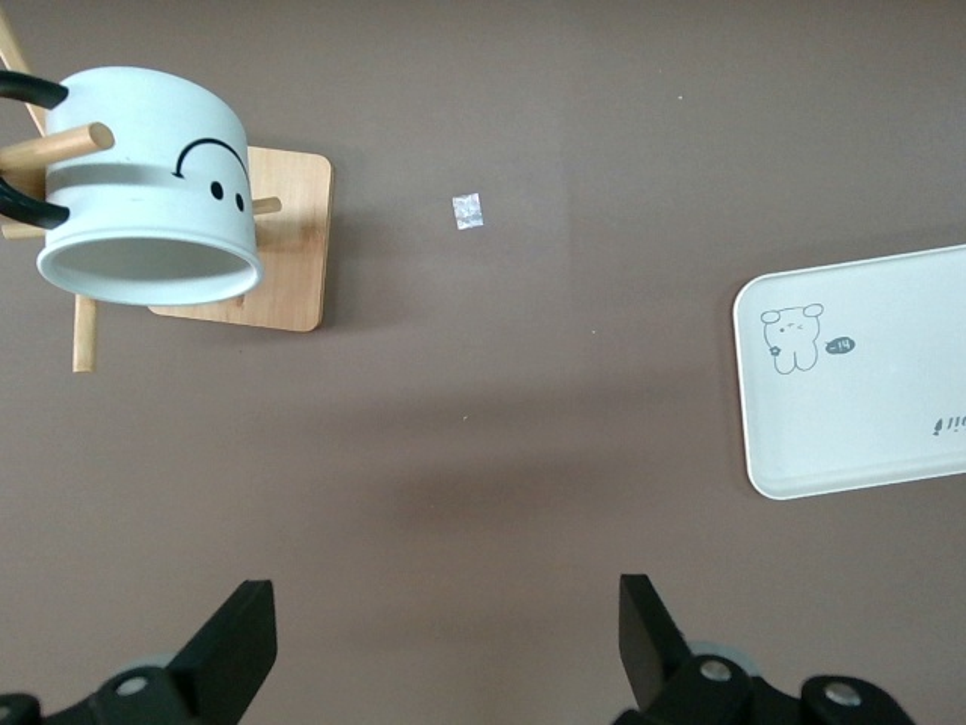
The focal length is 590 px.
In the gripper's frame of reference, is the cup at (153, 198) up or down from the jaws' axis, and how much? up: 5.0 in
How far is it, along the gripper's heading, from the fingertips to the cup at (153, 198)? 3.9 in
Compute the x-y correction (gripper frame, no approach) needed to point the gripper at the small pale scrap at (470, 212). left: 0.3 in / up: 6.8 in
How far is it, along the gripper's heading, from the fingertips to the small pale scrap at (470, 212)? 15.5 in
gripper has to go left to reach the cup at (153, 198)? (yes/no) yes
